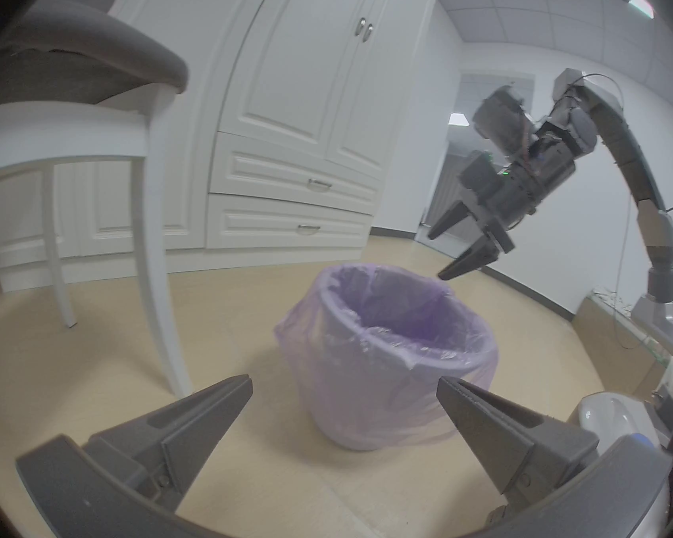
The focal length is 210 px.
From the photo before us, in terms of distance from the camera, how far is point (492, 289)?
4.497 feet

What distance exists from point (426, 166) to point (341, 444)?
2523 mm

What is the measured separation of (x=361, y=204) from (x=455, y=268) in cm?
82.1

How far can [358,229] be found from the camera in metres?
1.038

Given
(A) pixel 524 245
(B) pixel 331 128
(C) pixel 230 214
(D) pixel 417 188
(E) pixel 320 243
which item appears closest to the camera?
(C) pixel 230 214

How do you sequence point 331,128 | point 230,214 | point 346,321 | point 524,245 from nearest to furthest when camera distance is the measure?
point 346,321 → point 230,214 → point 331,128 → point 524,245

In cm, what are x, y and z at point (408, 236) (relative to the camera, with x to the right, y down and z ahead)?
(90.9, -42.1, 250.5)

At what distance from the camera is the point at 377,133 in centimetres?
83.9

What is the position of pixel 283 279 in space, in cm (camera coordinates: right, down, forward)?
(-19.4, 3.8, 73.3)

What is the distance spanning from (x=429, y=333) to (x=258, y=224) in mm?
641

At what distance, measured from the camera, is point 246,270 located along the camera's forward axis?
72.5 centimetres

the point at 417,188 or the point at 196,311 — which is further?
the point at 417,188

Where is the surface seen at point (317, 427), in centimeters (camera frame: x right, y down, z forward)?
(-3.3, 26.1, 28.3)

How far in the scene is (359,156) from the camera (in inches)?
33.03

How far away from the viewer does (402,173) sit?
187.6 centimetres

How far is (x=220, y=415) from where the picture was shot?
62 millimetres

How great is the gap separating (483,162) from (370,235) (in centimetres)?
180.7

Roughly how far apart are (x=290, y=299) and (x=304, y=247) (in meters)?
0.325

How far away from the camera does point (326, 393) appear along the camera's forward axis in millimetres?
204

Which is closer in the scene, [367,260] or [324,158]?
[324,158]

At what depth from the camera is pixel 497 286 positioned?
151.3 cm

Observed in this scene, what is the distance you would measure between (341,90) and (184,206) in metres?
0.690

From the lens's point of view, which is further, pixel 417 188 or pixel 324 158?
pixel 417 188
